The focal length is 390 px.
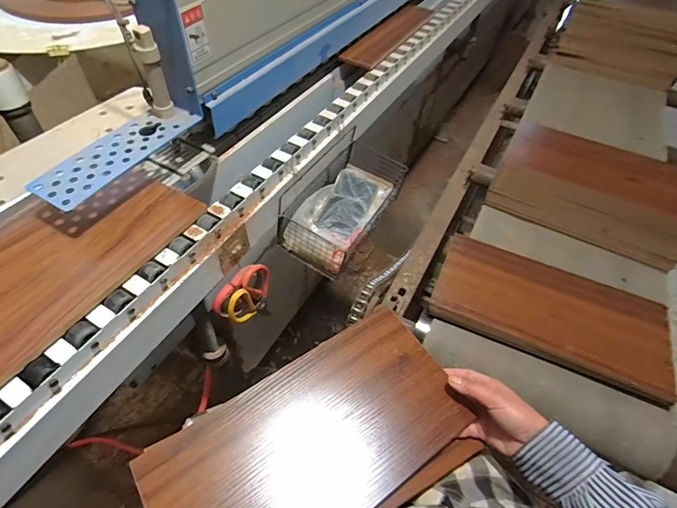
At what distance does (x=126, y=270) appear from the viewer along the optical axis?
0.455 m

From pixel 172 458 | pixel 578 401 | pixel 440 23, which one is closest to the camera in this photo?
pixel 172 458

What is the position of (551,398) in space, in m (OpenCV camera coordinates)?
(0.351, 0.239, 0.648)

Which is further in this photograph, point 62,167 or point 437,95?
point 437,95

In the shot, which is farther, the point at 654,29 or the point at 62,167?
the point at 654,29

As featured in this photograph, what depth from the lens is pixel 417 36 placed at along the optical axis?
3.210 feet

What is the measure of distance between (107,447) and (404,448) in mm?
1059

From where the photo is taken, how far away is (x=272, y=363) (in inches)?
53.02

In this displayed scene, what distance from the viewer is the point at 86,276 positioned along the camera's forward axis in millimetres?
450

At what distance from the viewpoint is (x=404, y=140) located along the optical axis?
62.89 inches

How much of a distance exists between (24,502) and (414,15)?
65.39 inches

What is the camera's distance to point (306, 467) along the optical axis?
0.471 meters

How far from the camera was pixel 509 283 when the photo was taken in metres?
0.747

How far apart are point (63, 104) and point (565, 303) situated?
86.92 inches

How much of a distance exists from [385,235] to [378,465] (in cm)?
130.4

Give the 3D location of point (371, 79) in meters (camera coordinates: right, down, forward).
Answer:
(0.068, -0.369, 0.821)

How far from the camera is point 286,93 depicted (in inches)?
29.06

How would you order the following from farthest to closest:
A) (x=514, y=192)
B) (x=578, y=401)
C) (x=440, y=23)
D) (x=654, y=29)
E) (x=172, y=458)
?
(x=654, y=29)
(x=440, y=23)
(x=514, y=192)
(x=578, y=401)
(x=172, y=458)

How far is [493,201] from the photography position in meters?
0.939

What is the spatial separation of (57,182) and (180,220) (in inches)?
5.79

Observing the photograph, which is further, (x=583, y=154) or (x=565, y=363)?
(x=583, y=154)

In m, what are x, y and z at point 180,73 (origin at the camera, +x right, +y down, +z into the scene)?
(-0.213, -0.242, 0.511)

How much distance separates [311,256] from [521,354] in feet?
1.310
